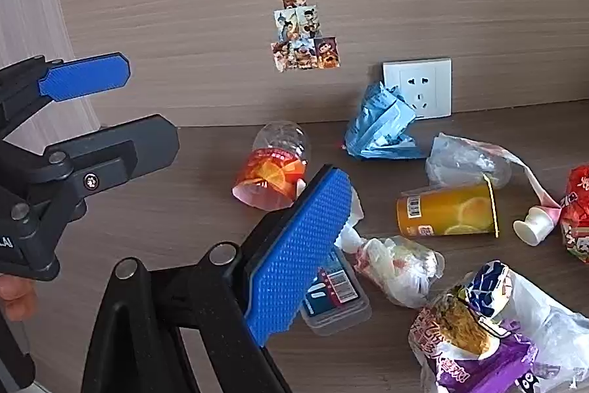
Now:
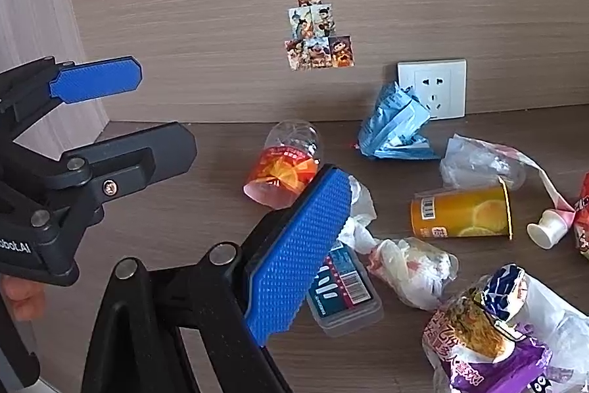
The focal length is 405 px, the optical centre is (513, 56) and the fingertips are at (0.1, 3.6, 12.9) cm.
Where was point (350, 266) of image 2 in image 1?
[337, 265]
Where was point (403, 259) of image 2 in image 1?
[389, 258]
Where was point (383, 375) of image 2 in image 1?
[371, 373]
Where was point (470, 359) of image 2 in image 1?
[456, 356]
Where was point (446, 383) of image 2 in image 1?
[432, 380]
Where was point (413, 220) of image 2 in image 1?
[400, 218]
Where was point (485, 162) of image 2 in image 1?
[470, 160]
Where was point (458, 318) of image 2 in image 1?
[442, 315]
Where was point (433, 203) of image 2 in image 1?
[419, 202]
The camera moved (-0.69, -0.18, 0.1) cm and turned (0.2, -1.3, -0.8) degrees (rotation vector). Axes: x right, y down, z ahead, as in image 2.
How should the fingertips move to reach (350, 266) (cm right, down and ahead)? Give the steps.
In image 1: (337, 265)
Lens distortion: too large to triangulate
Depth: about 28.5 cm
Right of the camera: about -13.6 cm
Down from the camera: about 17.5 cm
Offset = (right, down, depth) - fingertips = (-13.6, 17.5, 28.5) - (0.1, 3.6, 12.9) = (-13.7, 13.9, 15.6) cm
Would the fingertips close on that exact spot? no
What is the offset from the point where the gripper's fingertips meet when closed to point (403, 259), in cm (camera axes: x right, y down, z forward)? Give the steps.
In image 1: (389, 258)
Lens distortion: too large to triangulate
Depth: about 28.1 cm
Right of the camera: about -8.6 cm
Down from the camera: about 15.9 cm
Offset = (right, down, depth) - fingertips = (-8.6, 15.9, 28.1) - (0.1, 3.6, 12.9) = (-8.7, 12.3, 15.2) cm
Would the fingertips close on that exact spot? no
